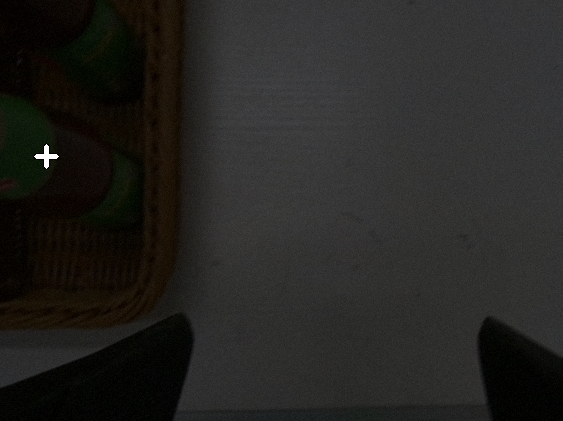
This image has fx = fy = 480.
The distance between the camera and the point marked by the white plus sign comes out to 19 cm.
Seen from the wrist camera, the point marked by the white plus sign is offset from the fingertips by 12 cm left.
